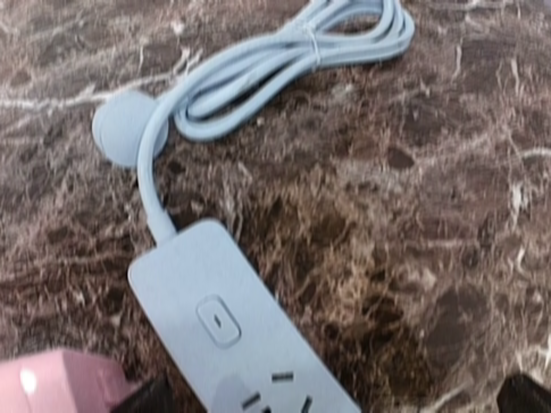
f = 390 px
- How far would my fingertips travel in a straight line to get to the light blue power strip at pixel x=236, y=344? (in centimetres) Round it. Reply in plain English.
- The gap is 5 centimetres.
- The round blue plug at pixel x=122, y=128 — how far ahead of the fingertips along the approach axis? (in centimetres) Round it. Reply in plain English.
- Close to 9 centimetres.
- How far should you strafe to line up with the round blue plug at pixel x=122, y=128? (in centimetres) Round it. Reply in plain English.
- It's 10 centimetres left.
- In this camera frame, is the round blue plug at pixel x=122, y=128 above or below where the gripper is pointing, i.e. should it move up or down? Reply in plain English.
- Up, in the image.
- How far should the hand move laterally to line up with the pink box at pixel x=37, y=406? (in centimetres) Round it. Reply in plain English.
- I'd say 9 centimetres left.
